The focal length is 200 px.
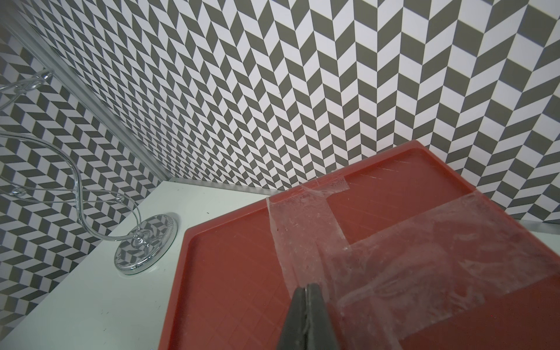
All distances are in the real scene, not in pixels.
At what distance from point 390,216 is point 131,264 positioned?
1.780 feet

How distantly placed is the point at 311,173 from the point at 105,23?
481 millimetres

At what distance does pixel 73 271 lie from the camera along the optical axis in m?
0.50

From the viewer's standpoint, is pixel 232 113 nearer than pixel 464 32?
No

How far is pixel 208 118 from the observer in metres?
0.44

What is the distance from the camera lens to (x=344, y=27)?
0.24m

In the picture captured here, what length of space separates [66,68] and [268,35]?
1.987 ft

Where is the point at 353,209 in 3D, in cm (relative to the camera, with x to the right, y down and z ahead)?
(5.4, 2.2, 15.1)

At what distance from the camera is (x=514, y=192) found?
284 millimetres

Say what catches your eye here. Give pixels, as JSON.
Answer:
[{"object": "clear tape", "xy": [423, 242]}]

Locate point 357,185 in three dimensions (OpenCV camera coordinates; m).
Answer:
(0.062, 0.006, 0.166)

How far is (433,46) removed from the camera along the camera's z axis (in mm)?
215

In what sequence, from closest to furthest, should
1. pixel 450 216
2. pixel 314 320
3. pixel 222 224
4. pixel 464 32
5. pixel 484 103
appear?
pixel 314 320 → pixel 450 216 → pixel 222 224 → pixel 464 32 → pixel 484 103

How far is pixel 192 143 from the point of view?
534 millimetres

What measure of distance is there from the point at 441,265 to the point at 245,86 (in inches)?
13.50

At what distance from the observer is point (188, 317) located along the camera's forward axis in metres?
0.12

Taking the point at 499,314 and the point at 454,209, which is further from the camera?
the point at 454,209

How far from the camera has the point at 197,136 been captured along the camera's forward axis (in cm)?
50.5
